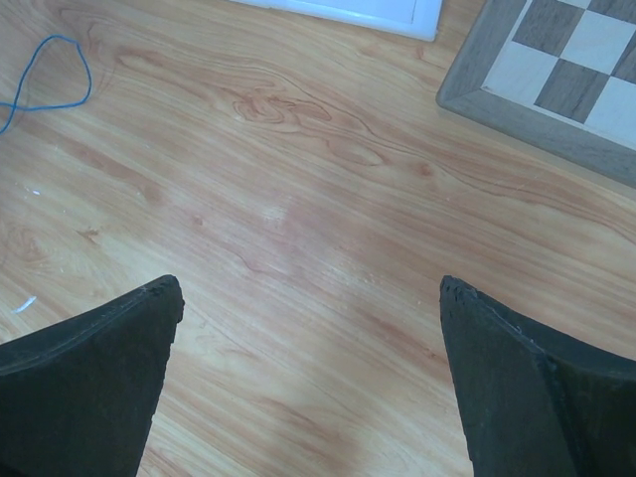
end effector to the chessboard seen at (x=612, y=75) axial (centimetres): 15
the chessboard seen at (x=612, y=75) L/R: right
